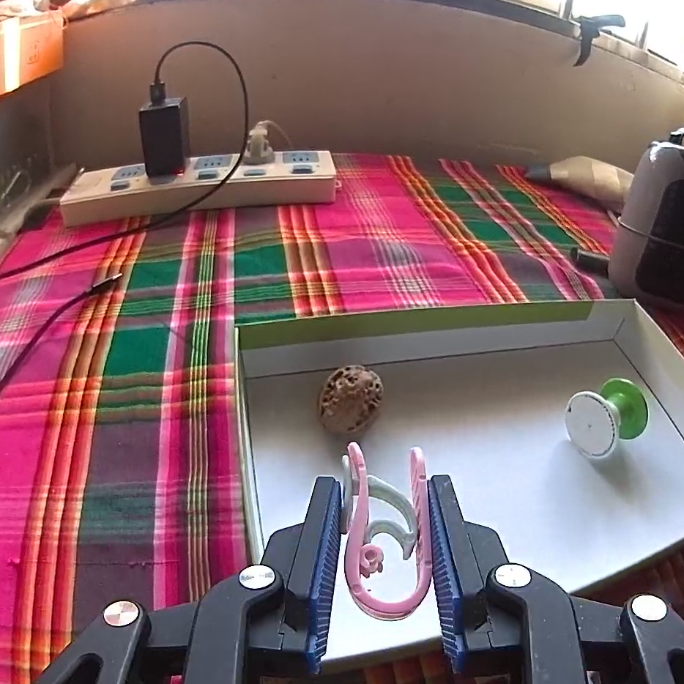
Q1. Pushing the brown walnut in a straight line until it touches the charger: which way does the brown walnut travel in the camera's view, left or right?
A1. left

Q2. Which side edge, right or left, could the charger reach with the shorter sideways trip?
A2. left

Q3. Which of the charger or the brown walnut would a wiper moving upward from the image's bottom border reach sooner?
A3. the brown walnut

